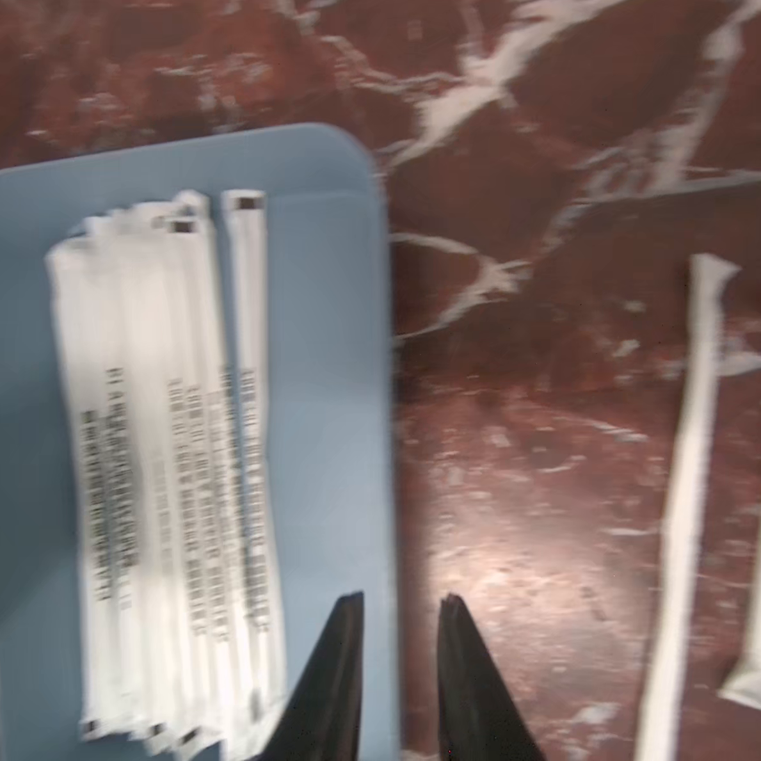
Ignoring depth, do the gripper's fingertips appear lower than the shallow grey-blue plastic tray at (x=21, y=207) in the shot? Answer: yes
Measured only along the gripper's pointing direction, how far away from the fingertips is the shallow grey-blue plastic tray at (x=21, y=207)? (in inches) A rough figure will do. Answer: 6 inches
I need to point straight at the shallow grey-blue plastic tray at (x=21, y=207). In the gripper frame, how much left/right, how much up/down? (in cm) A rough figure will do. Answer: 17 centimetres left, 6 centimetres up
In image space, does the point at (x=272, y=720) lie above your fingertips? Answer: no
